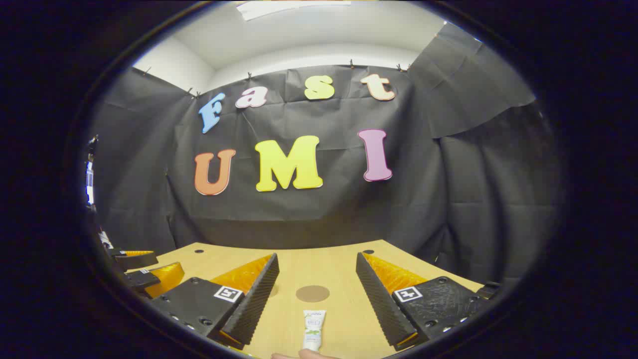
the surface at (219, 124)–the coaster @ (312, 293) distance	121 centimetres
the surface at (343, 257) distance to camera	59 centimetres
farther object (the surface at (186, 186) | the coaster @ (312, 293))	the surface at (186, 186)
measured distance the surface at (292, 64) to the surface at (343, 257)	159 centimetres
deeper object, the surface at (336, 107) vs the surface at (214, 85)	the surface at (214, 85)
